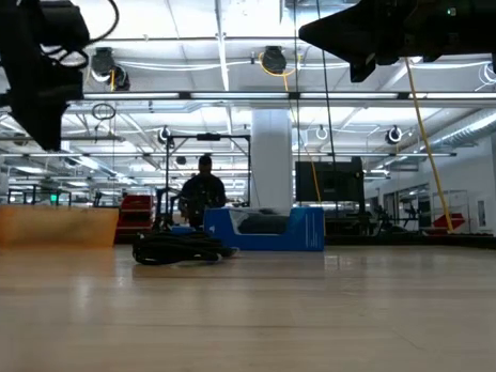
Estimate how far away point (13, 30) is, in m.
0.492
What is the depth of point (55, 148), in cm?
56.3
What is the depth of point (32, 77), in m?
0.517
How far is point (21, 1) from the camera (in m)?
0.513
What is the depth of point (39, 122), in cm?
52.5
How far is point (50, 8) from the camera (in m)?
0.535
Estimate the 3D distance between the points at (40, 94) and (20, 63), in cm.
7.7
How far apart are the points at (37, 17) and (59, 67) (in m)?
0.074
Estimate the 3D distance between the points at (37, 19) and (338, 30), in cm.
45.2
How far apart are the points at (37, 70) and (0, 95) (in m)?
0.093
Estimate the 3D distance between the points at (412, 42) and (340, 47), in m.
0.067
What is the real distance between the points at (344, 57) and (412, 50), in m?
0.065
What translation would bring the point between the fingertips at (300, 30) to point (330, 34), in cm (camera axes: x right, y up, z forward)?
2.7, -1.1, -1.4
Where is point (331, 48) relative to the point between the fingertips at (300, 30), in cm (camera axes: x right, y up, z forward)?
3.3, -1.7, 0.4
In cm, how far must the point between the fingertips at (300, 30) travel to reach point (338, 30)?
3.8
